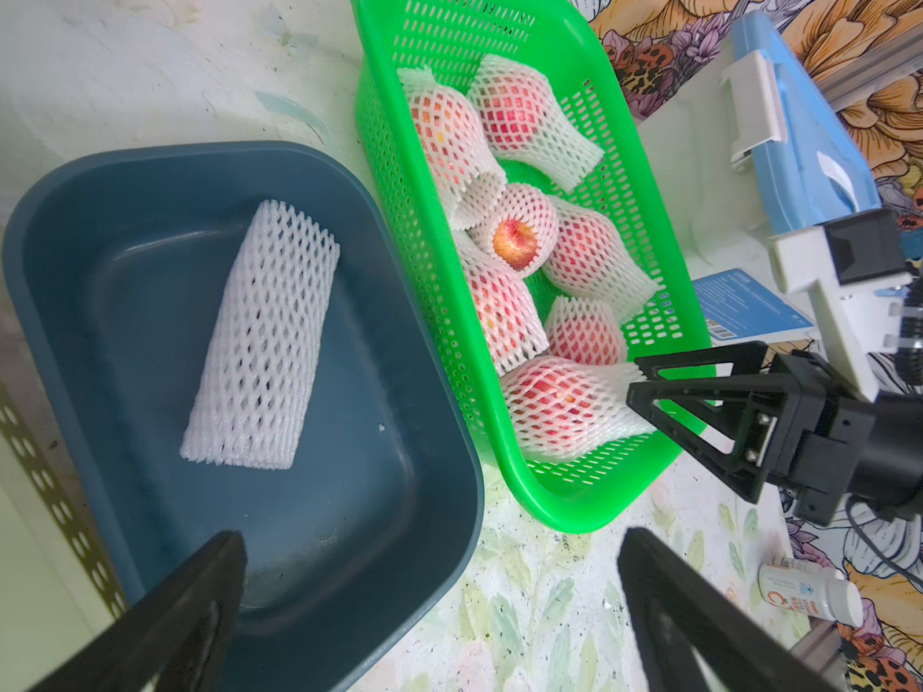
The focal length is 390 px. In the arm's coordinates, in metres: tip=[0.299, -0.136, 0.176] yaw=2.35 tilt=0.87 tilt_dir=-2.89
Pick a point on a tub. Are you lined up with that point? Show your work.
Tub: at (74, 195)
Going straight down, the gripper lands at: (294, 487)
Offset right in the picture ≈ -0.111 m
Offset up in the picture ≈ 0.121 m
Picture right, in the arm's axes = (cos(yaw), sin(yaw)) = (cos(2.35), sin(2.35)) = (-0.703, 0.711)
Picture up, in the arm's axes = (-sin(yaw), cos(yaw)) = (-0.711, -0.703)
Move = offset right × picture right + offset up × picture up = -0.111 × (-0.703, 0.711) + 0.121 × (-0.711, -0.703) = (-0.008, -0.164) m
New position = tip + move = (0.299, -0.136) + (-0.008, -0.164) = (0.291, -0.300) m
Distance to move = √((-0.008)² + (-0.164)²) = 0.164 m
Lined up (within 0.02 m)? 0.164 ≥ 0.02, so no
